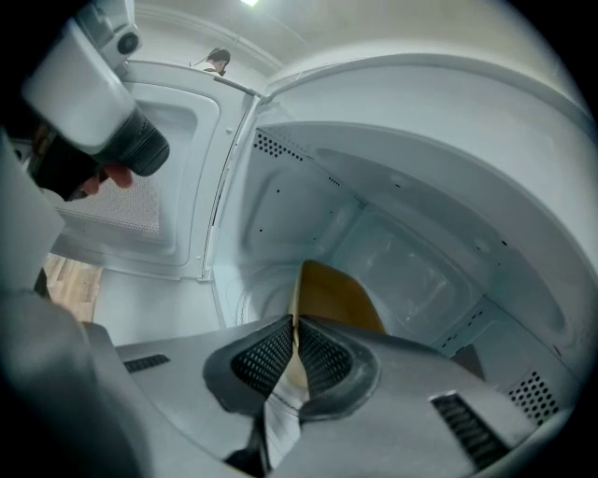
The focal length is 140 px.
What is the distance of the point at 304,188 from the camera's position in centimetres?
19.1

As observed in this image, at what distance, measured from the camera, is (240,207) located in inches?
5.77

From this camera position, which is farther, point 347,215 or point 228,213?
point 347,215

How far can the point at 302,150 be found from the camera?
0.138 meters

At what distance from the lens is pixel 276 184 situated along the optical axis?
0.170 meters

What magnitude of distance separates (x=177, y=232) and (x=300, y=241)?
0.195m

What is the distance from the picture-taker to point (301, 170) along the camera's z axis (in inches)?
6.22

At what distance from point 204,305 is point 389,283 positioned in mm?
339

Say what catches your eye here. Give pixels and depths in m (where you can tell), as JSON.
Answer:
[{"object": "tan container", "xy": [338, 298], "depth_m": 0.201}, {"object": "open microwave", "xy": [402, 178]}]

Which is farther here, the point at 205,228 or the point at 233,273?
the point at 233,273

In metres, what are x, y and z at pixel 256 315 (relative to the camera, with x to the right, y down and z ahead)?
(-0.050, 0.084, 0.150)

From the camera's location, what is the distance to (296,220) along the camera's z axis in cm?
23.2

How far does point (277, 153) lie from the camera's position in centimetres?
12.9

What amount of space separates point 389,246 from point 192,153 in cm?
34.2

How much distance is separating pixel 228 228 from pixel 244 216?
2.4cm

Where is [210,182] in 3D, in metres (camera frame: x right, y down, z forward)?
(-0.087, -0.060, 0.120)

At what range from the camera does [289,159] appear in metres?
0.140

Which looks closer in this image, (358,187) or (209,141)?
(209,141)
